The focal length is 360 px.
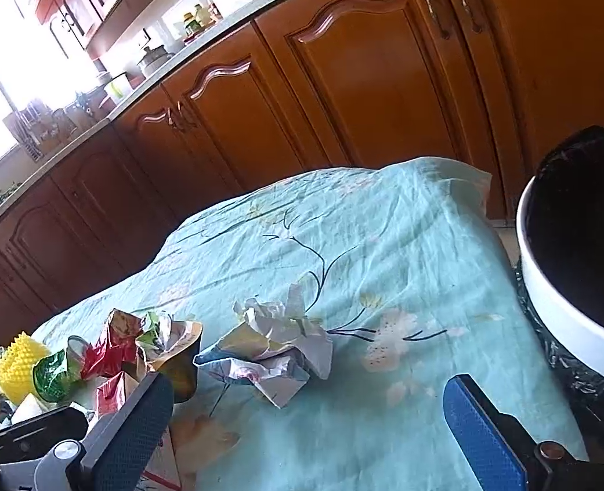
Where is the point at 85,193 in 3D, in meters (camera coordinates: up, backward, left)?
(0.233, -1.283, 0.896)

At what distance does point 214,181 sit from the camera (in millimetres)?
1301

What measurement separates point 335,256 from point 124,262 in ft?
4.485

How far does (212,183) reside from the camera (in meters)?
1.305

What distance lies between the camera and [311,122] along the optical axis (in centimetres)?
92.9

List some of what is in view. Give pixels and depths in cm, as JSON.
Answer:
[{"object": "paper ball", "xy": [274, 348], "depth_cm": 19.2}]

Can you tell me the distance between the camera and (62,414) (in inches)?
5.40

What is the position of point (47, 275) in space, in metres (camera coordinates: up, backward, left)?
(-0.095, -1.148, 1.002)

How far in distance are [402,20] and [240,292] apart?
0.657 metres

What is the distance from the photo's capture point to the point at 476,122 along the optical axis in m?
0.706

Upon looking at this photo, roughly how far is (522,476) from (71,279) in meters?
1.529

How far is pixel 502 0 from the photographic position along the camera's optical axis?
0.490 m

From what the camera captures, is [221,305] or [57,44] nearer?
[221,305]

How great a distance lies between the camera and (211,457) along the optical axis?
0.191 meters

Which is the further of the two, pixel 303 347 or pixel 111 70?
pixel 111 70

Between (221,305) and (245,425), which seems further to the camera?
(221,305)

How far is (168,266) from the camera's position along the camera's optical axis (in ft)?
1.503

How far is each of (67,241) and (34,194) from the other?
0.242 m
